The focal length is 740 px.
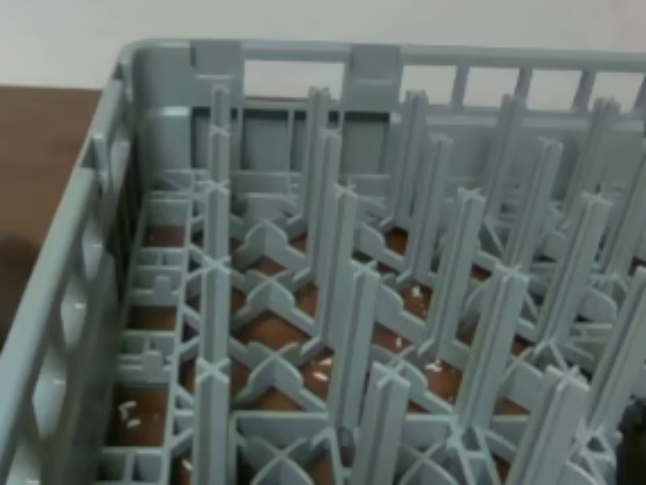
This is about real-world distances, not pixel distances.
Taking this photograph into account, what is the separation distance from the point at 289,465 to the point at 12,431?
0.119 m

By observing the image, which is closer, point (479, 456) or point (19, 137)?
point (479, 456)

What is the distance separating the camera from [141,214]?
41.6 centimetres

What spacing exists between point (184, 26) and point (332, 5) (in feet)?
0.378

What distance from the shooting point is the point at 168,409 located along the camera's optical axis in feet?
1.026

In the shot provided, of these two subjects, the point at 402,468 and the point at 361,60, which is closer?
the point at 402,468

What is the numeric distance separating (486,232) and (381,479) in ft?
0.701

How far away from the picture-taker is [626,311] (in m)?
0.294

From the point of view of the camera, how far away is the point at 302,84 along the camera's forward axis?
594 mm

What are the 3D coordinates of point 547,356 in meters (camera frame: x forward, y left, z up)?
(0.357, -0.102, -0.052)

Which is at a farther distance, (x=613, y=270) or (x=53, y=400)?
(x=613, y=270)

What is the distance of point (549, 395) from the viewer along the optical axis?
0.802 feet

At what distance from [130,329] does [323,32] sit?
314 millimetres

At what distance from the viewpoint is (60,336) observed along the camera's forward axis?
238 millimetres

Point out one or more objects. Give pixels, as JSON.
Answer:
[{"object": "rack", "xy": [431, 225]}]

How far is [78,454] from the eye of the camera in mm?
250

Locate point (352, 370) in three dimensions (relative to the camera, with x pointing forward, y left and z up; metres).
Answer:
(0.296, -0.011, -0.050)

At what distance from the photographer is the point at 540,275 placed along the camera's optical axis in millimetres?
407
